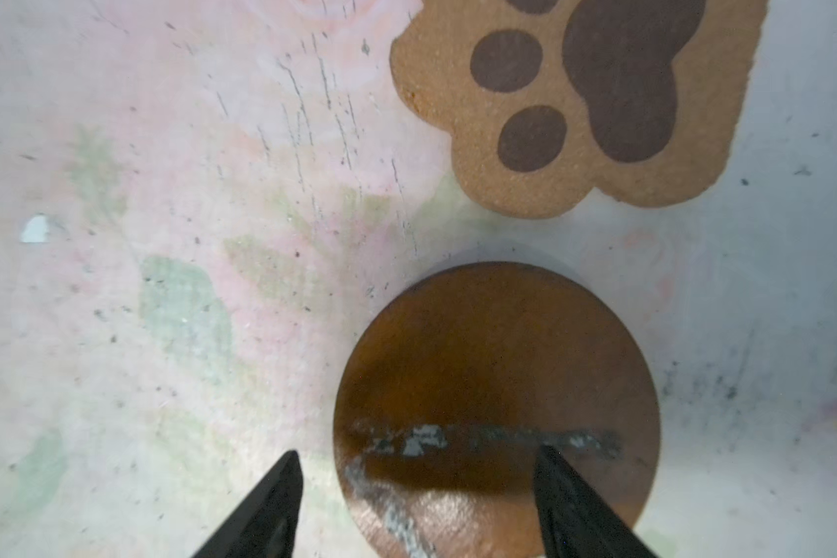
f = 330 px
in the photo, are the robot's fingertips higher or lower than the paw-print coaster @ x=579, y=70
Lower

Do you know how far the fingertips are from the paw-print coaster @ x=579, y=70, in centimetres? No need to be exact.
13 centimetres

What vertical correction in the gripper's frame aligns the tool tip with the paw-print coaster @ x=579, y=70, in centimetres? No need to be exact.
9 centimetres up

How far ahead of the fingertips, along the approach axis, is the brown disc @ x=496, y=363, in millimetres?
21 millimetres

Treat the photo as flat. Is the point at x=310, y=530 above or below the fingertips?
Below

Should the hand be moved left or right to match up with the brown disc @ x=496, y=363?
Right

